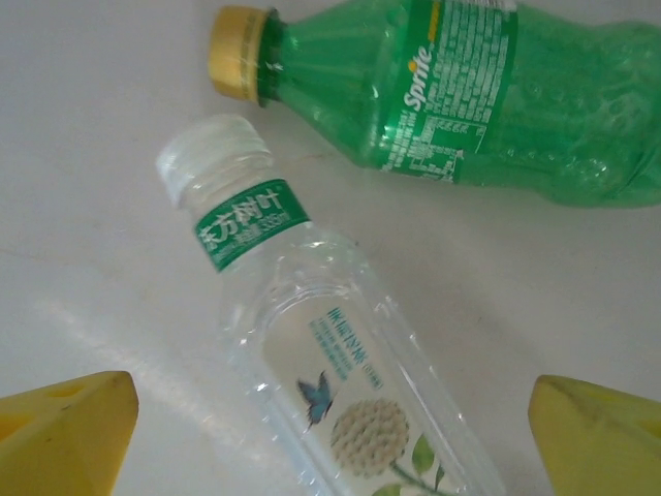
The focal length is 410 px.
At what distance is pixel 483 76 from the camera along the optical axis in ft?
0.372

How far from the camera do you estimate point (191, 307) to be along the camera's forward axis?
0.180 meters

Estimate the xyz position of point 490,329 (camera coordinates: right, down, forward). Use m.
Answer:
(0.071, 0.036, 0.179)

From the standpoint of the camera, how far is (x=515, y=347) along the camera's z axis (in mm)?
179

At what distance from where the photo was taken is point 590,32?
0.393ft

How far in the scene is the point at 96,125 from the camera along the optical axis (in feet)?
0.574

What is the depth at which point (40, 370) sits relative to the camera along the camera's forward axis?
0.183 meters

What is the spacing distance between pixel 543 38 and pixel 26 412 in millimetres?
153

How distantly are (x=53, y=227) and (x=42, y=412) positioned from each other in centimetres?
13.4

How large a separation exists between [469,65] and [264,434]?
0.167 metres

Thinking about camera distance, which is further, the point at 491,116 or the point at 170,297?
the point at 170,297

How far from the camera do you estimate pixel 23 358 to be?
0.599 feet

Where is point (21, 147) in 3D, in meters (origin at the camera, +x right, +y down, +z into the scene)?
(-0.135, -0.044, 0.176)

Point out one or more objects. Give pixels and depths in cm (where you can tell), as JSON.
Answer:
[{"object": "clear bottle", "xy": [331, 372]}, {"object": "green Sprite bottle", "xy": [465, 93], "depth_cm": 11.5}]

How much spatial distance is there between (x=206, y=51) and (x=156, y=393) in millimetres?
153

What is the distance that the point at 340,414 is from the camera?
0.121m

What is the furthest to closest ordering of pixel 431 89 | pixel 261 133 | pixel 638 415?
pixel 261 133
pixel 431 89
pixel 638 415
